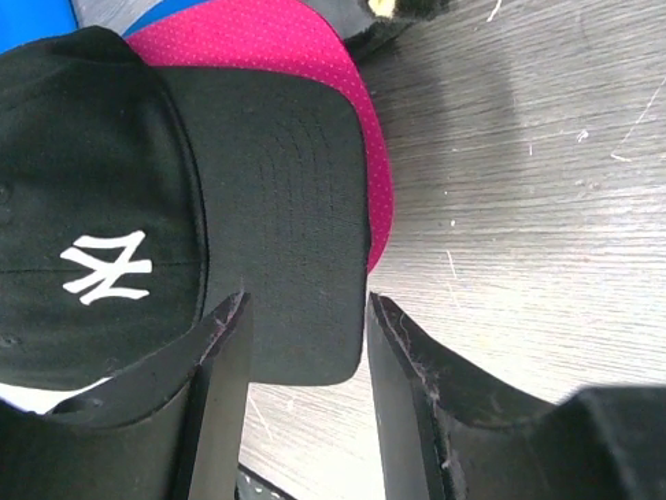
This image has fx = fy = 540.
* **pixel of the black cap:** (65,222)
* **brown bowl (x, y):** not in frame
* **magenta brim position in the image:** (298,37)
